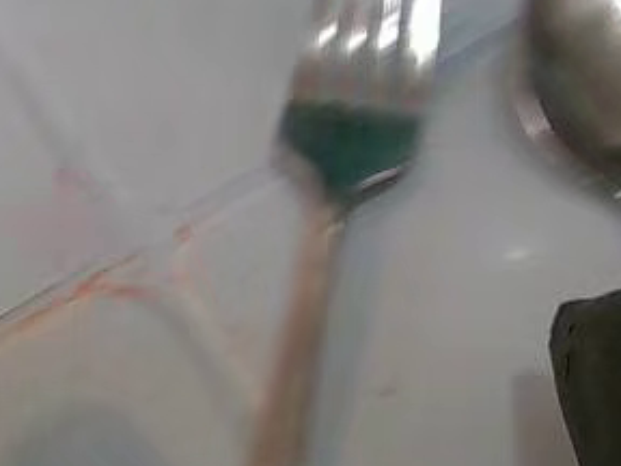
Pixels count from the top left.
Check the photo: how much farther is the point at <57, 5> than the point at <581, 303> (meters)? Digits only. 0.063
Check the photo: how much farther is the point at <244, 154> than the point at <24, 410> (meters)? Digits only. 0.033
Check the photo: how much farther is the point at <89, 1> than the fork at pixel <322, 272> (meters)? Digits only. 0.043
